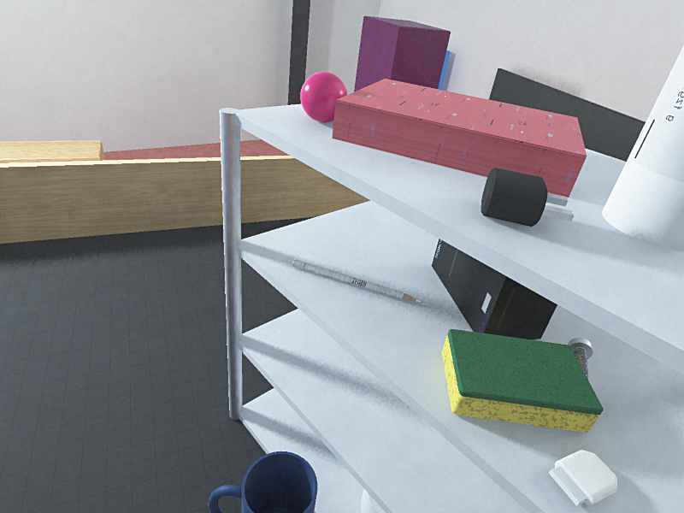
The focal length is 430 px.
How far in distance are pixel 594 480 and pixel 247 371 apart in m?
0.530

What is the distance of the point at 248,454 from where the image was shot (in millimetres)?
581

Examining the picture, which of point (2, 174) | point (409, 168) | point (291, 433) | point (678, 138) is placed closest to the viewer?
point (678, 138)

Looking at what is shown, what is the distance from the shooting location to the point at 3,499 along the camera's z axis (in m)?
0.500

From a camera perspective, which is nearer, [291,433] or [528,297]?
[528,297]

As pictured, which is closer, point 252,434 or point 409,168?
point 409,168

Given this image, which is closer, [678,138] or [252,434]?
[678,138]

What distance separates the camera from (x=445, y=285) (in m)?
0.446

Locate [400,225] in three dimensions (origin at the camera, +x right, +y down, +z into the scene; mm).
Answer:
(74, -40, 551)

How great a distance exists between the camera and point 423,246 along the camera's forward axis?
0.512 metres

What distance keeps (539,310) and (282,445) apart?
1.271 ft

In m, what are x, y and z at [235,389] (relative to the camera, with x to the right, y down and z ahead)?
(-0.144, 0.179, 0.586)

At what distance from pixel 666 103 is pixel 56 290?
36.22 inches

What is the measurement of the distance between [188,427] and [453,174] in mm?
506

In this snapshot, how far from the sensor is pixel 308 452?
0.580 metres

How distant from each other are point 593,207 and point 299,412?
34.4 cm

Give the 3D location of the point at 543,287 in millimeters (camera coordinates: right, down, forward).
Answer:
(102, 16, 220)

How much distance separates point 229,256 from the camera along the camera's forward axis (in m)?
0.470

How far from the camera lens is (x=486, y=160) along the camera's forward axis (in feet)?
1.061

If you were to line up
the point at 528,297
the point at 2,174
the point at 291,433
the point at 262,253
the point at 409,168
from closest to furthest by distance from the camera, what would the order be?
the point at 409,168 → the point at 528,297 → the point at 262,253 → the point at 291,433 → the point at 2,174

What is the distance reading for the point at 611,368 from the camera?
1.229 feet

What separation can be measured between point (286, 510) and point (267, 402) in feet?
0.506

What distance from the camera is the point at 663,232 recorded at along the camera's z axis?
259 mm
